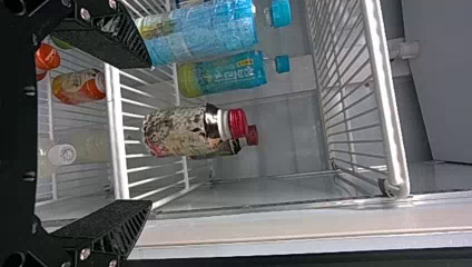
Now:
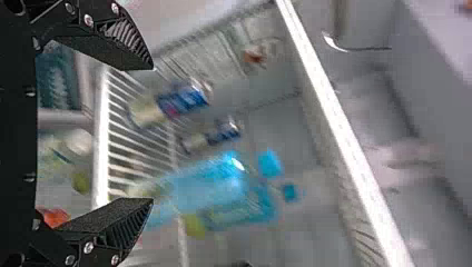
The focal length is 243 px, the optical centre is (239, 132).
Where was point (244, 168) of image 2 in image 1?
[255, 8]
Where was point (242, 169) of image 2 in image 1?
[253, 9]
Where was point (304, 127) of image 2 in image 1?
[300, 13]
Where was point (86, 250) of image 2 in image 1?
on the gripper
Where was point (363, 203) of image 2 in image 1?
[368, 35]
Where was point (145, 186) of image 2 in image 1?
[150, 19]
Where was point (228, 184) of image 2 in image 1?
[240, 22]
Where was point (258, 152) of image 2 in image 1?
hidden
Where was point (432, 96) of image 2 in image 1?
out of view
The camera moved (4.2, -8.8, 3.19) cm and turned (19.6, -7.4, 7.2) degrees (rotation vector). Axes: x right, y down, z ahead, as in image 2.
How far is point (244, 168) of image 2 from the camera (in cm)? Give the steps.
Match in image 1: (255, 8)
Lens distortion: small
Corrected for the turn = (255, 8) rotated by (-19.6, 7.4, -7.2) degrees = (274, 97)
Disparity in y = 97 - 168 = -71 px
Pixels from centre = 97 - 132 = -35 px
Depth = (focal length × move down - pixels from centre × move ahead) / disparity = (243 × (-8.8) - (-35) × 3.19) / (-71) = (-2138.4 - (-111.65)) / (-71) = -2026.75 / (-71) = 28.5 cm
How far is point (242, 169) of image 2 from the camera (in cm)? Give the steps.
Match in image 1: (253, 9)
Lens distortion: small
Corrected for the turn = (253, 9) rotated by (-19.6, 7.4, -7.2) degrees = (273, 98)
Disparity in y = 98 - 169 = -71 px
Pixels from centre = 98 - 132 = -34 px
Depth = (focal length × move down - pixels from centre × move ahead) / disparity = (243 × (-8.8) - (-34) × 3.19) / (-71) = (-2138.4 - (-108.46)) / (-71) = -2029.94 / (-71) = 28.6 cm
